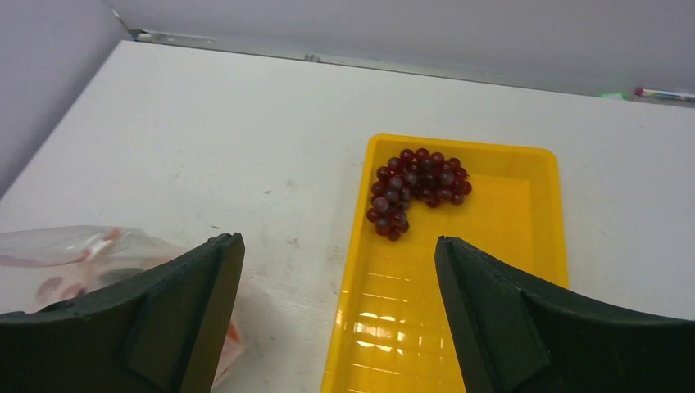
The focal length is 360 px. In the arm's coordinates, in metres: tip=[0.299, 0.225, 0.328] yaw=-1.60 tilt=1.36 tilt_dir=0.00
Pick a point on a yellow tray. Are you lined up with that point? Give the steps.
Yellow tray: at (537, 246)
Where the gripper would land, going straight down: (370, 333)
Gap right in the image: about 0.217 m
Gap up in the image: about 0.101 m
Image right, in the arm's axes = (cos(yaw), sin(yaw)) = (cos(-1.60), sin(-1.60)) = (-0.029, -1.000)
Image up, in the arm's axes = (-sin(yaw), cos(yaw)) = (1.000, -0.029)
Move = gap right * image right + gap up * image up = 0.217 * (-0.029, -1.000) + 0.101 * (1.000, -0.029) = (0.095, -0.220) m
Target = tip + move = (0.299, 0.225) + (0.095, -0.220) = (0.394, 0.005) m
Length of the move = sqrt(0.095^2 + (-0.220)^2) = 0.240 m
Lined up (within 0.02 m)? 0.240 >= 0.02, so no
